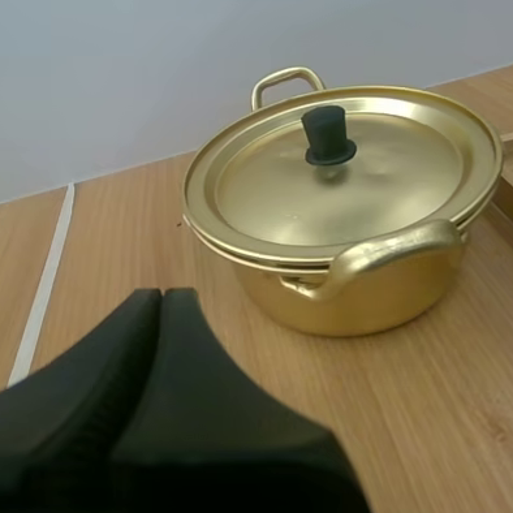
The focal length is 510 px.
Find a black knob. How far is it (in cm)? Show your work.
Position in the image: (331, 149)
Endpoints: (326, 105), (332, 165)
Span in pixels = sqrt((332 - 326)**2 + (165 - 105)**2) = 60 px
Physical span ~ 3.2 cm
Depth = focal length * physical span / span in pixels = 510 * 3.2 / 60 = 27.2 cm
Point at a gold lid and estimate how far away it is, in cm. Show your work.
Position in the image: (271, 207)
Endpoints: (186, 218), (490, 127)
Span in pixels = sqrt((490 - 186)**2 + (218 - 127)**2) = 317 px
Physical span ~ 17.0 cm
Depth = focal length * physical span / span in pixels = 510 * 17.0 / 317 = 27.4 cm
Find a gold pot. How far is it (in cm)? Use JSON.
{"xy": [340, 198], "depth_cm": 25.2}
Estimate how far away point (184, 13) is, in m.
0.43
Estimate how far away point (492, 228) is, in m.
0.31
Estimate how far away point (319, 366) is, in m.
0.26
